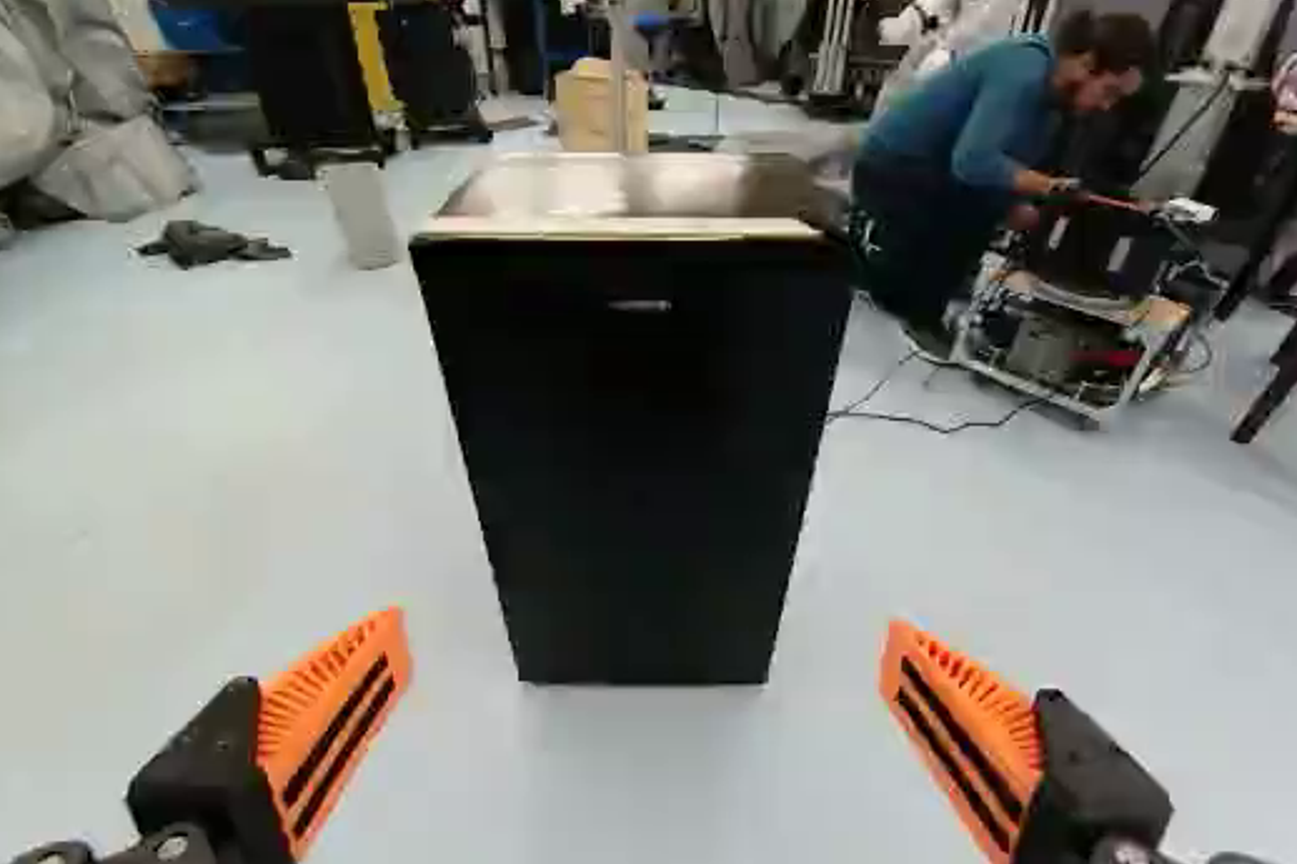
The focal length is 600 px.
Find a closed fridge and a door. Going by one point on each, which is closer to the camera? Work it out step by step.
Closed fridge: pixel (634, 249), depth ≈ 58.4 cm
Door: pixel (634, 472), depth ≈ 75.4 cm
Depths: 58.4 < 75.4
Answer: closed fridge
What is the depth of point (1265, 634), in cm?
117.5
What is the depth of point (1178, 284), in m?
1.483
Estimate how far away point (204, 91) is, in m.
4.704
